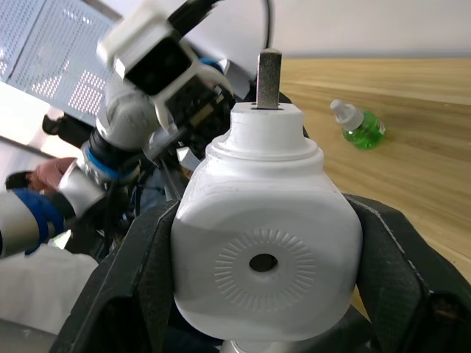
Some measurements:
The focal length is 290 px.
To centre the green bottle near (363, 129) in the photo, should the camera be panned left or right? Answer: right
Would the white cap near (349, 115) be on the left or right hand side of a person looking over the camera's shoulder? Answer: right
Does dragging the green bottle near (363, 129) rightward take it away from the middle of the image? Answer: yes
